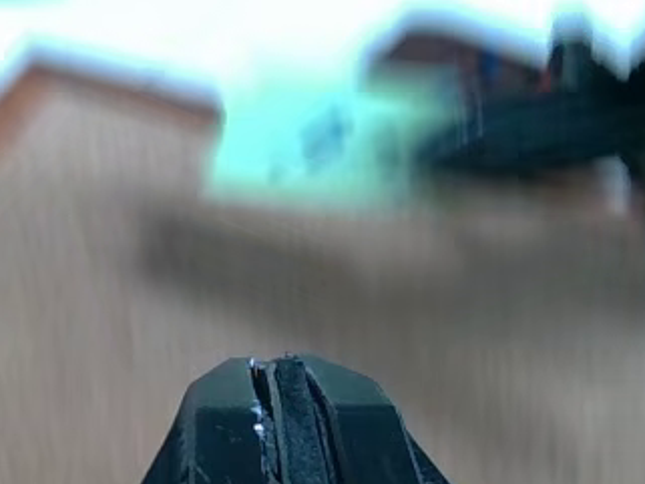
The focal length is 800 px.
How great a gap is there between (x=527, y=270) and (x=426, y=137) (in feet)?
0.340

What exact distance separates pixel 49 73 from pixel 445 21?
0.821ft

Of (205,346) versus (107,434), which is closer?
(107,434)

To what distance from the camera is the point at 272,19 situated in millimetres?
463

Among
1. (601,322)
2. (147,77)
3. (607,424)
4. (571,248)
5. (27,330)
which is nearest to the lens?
(27,330)

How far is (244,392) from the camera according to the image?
0.258ft

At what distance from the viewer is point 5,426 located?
208mm

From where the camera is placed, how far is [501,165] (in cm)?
22.6

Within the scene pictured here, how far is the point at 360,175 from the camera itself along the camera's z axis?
236 millimetres

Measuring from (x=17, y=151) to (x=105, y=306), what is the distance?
96 mm

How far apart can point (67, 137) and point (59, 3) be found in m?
0.145

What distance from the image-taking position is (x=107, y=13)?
17.06 inches

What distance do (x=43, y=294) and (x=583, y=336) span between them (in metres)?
0.189

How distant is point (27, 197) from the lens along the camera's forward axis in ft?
0.943

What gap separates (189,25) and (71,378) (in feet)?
0.869

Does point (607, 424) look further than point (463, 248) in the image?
No

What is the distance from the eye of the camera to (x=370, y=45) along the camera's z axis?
46.1cm

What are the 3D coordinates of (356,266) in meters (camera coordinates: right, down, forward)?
(0.012, 0.009, 0.295)

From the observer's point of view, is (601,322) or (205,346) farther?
(601,322)

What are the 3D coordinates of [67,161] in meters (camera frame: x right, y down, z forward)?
(-0.101, -0.032, 0.310)

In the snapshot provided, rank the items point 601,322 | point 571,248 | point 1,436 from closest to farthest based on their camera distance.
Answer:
point 1,436
point 601,322
point 571,248

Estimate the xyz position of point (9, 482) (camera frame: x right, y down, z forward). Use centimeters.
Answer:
(-8.2, 6.4, 19.5)

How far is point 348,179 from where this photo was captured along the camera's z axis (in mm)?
236
